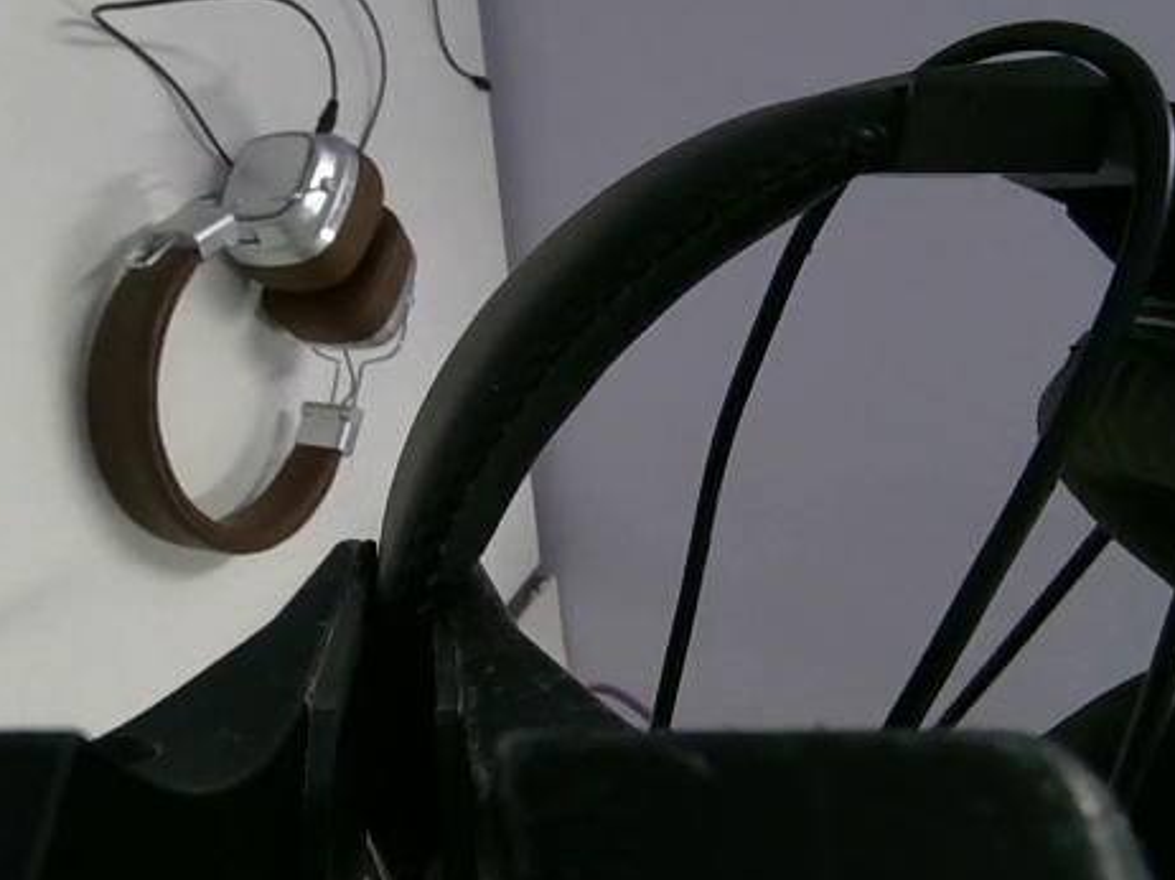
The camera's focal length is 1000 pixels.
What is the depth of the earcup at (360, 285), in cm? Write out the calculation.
True size ≈ 7.4 cm
Opposite edges: (291, 333), (413, 250)
Apparent size = √((413 - 291)² + (333 - 250)²) = 148 px
Distance from the camera = focal length · true size / apparent size = 1000 · 7.4 / 148 = 50.0 cm
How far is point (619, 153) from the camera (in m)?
0.791
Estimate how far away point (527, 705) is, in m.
0.084
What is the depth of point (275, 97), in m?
0.523
